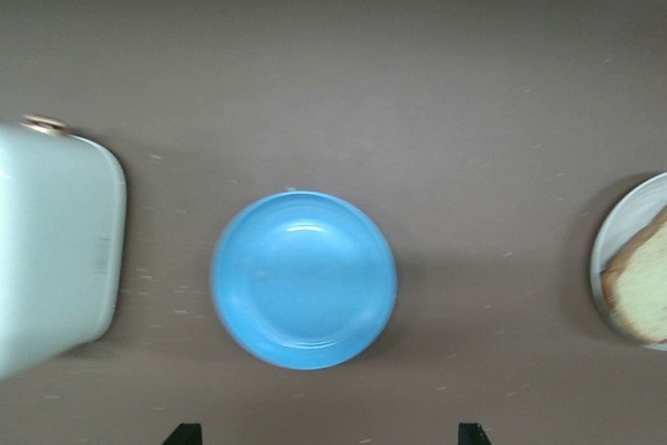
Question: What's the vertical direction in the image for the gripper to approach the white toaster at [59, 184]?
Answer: Up

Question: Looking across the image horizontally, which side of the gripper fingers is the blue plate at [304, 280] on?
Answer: Left

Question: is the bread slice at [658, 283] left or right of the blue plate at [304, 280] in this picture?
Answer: Right

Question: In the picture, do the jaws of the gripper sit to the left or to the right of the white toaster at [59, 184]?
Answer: Right

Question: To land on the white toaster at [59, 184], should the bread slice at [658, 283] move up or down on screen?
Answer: Up

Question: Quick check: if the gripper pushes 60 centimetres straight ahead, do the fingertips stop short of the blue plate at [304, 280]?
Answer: Nope

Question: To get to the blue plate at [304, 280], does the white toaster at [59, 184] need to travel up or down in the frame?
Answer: Down

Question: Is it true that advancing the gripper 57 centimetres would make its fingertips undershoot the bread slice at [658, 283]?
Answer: Nope

